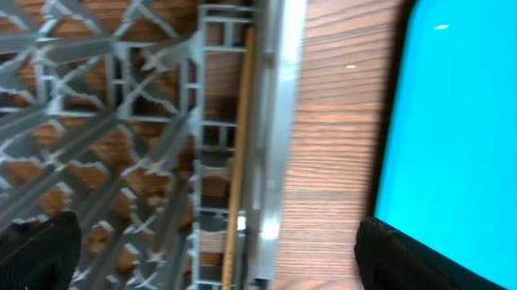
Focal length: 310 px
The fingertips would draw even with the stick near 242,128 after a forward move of 117 mm.
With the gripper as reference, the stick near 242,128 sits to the right.
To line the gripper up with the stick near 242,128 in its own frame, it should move 16 mm right and 27 mm down.
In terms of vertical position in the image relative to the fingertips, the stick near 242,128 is further up.
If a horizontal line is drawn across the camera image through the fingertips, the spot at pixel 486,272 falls below it.
